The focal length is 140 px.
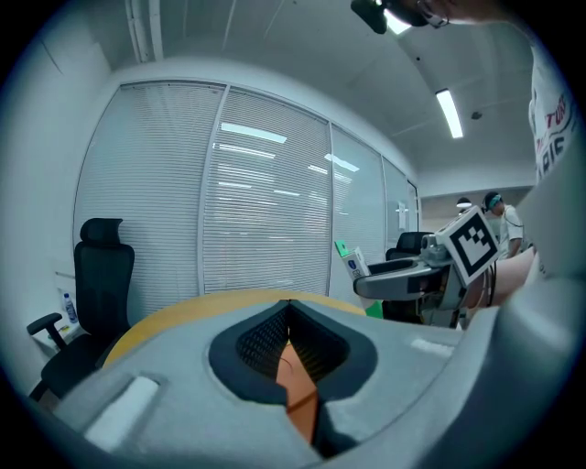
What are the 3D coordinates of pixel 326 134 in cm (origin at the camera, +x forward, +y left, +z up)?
(129.3, -37.1, 107.7)

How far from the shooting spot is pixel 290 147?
1.10 metres

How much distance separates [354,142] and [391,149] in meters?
1.29

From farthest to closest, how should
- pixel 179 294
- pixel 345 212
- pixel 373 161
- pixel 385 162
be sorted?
pixel 385 162 → pixel 373 161 → pixel 345 212 → pixel 179 294

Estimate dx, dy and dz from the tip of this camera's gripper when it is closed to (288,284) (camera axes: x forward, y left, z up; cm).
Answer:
(98.0, 3.6, -36.9)

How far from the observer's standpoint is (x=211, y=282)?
2.711 feet

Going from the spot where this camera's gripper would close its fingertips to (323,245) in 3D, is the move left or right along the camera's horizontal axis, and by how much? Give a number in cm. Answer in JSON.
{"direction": "right", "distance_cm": 28.2}

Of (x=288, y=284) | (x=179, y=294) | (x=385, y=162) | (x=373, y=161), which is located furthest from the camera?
(x=385, y=162)

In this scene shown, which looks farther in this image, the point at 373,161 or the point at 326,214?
the point at 373,161

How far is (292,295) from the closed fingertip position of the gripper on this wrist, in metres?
0.76

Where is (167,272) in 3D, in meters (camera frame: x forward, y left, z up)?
(0.700, 0.815, -0.258)

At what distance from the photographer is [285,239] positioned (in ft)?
3.53

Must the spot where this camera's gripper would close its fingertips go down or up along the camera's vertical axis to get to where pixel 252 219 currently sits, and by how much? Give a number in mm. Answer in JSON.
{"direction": "up", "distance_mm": 151}

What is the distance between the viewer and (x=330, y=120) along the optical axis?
129.7 centimetres

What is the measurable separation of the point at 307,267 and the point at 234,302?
67.8 cm

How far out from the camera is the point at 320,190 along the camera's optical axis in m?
1.24

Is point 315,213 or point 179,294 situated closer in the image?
point 179,294

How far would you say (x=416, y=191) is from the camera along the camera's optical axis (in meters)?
2.79

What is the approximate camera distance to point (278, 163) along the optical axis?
41.20 inches

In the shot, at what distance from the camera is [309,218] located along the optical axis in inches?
46.37

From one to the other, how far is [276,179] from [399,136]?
3.34 metres

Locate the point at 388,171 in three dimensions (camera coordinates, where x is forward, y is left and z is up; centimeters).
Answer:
(191.7, -160.4, 102.2)

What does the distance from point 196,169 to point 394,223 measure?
2600 mm

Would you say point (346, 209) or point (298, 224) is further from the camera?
point (346, 209)

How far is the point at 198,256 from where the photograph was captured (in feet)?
2.58

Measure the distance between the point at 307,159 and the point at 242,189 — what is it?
659 mm

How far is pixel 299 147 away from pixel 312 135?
24.9cm
